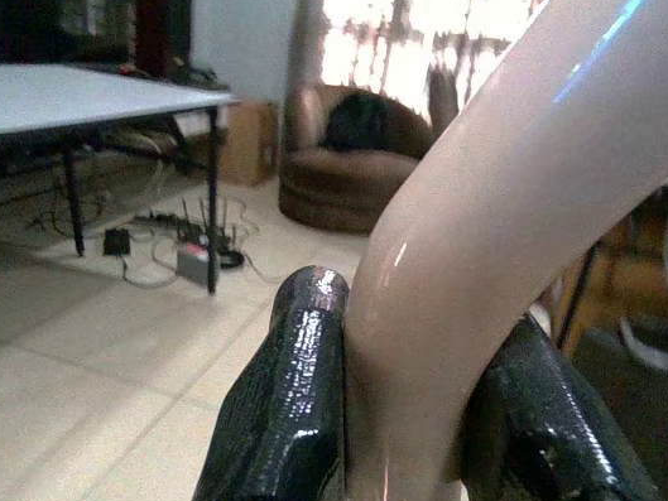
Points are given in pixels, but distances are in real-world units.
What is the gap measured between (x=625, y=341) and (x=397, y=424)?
112.6 centimetres

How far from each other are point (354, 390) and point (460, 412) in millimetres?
15

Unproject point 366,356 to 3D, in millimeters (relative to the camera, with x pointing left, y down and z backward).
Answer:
(-4, 14, -69)

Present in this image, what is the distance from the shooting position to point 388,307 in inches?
2.53

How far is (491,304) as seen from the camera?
0.062 m

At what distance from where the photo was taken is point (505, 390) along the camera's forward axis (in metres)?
0.060

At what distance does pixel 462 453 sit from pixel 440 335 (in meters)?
0.023

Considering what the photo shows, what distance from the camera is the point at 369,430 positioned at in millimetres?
74

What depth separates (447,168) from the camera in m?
0.062

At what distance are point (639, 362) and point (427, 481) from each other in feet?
3.607

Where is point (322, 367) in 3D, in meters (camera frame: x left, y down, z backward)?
(0.001, 0.015, -0.066)

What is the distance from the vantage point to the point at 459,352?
2.55 inches

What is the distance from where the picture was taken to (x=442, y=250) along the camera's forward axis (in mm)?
61

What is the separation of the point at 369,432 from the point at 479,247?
0.032 meters

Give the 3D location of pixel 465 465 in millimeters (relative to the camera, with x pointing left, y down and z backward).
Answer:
(-19, 31, -74)

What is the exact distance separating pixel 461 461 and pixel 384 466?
0.011 metres

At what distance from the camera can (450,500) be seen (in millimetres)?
81

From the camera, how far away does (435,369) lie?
0.219ft
